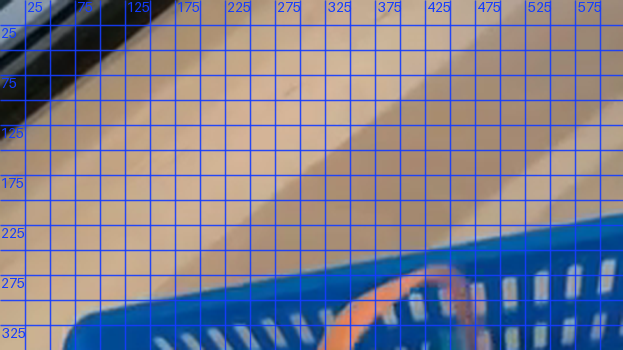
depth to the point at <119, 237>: 25 cm
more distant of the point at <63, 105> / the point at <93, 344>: the point at <63, 105>
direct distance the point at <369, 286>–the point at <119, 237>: 12 cm
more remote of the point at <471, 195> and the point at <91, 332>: the point at <471, 195>
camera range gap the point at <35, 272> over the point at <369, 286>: 9 cm
